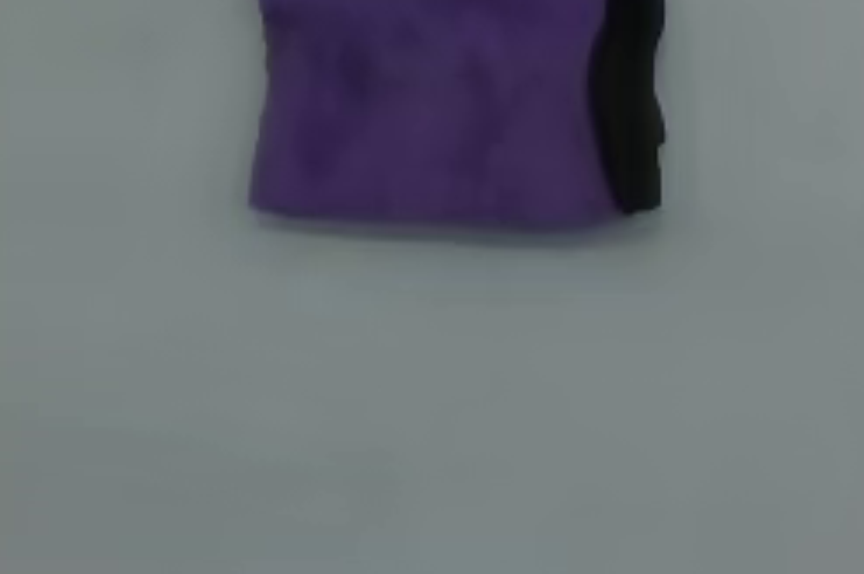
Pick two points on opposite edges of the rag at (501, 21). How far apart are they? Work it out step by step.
True size ≈ 11.1 cm
Edge pixels: (263, 18), (661, 24)
Size in the image = √((661 − 263)² + (24 − 18)²) = 398 px
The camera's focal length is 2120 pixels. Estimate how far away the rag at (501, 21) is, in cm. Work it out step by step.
Depth = focal length × true size / size in the image = 2120 × 11.1 / 398 = 59.1 cm
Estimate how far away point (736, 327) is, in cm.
54.1
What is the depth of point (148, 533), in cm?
52.6
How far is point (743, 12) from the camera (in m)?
0.593
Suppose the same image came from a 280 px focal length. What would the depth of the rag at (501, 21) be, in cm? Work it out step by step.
Depth = focal length × true size / size in the image = 280 × 11.1 / 398 = 7.8 cm
